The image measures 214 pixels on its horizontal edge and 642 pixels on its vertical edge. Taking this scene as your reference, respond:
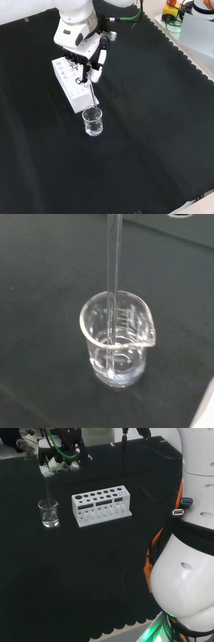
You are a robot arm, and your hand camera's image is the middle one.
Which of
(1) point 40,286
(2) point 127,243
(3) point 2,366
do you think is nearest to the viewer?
(3) point 2,366

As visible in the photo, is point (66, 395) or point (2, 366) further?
point (2, 366)

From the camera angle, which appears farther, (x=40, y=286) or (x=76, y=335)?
(x=40, y=286)

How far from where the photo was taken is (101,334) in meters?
0.314

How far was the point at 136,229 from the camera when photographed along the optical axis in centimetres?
49.1

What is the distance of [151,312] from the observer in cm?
38.2

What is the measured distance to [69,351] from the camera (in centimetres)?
34.9

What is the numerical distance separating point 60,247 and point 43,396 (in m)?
0.264

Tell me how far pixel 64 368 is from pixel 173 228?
0.320 meters

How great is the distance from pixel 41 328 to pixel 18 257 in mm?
157

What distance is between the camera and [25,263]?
449 mm

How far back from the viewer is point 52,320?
37.9 cm

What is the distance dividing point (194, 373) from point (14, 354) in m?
0.224

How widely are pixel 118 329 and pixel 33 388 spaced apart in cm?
12.3

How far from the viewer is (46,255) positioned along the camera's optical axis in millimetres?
459

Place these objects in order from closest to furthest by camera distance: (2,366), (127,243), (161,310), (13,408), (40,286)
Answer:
(13,408), (2,366), (161,310), (40,286), (127,243)

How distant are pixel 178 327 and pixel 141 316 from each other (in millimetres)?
109

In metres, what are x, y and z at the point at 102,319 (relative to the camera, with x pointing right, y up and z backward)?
(-0.005, 0.002, -0.298)

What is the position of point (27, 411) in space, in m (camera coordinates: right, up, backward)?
(-0.089, -0.102, -0.306)

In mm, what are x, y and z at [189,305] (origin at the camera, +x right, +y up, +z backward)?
(116, 22, -387)

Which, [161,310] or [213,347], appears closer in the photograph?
[213,347]

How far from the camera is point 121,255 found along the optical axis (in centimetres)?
45.2

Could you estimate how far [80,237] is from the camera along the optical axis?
48.3 centimetres
